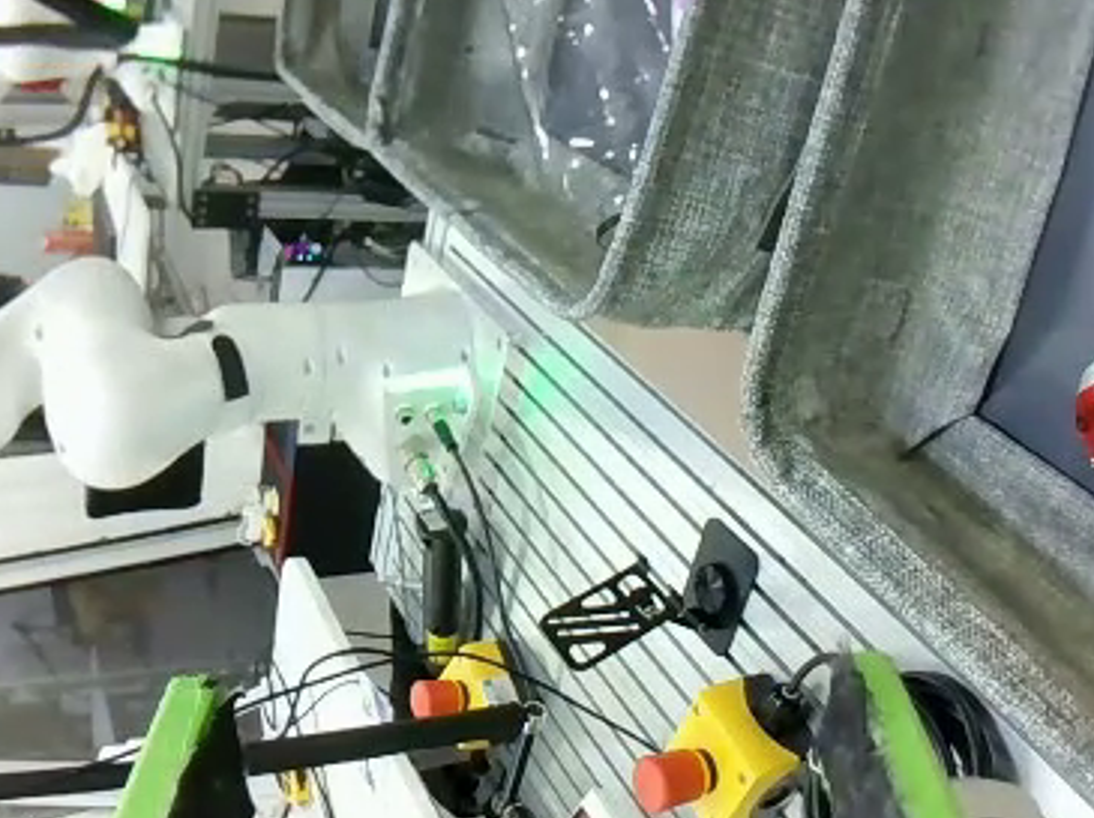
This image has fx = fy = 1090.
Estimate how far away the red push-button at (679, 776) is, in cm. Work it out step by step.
Actual size ~ 4.8 cm
Edges: (637, 790), (711, 766)
Apparent size = sqrt((711 - 637)**2 + (790 - 766)**2) = 78 px
Depth = focal length * actual size / apparent size = 1090 * 4.8 / 78 = 67.1 cm
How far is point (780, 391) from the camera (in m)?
0.36
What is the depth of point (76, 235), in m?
3.18
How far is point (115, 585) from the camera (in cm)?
379.7
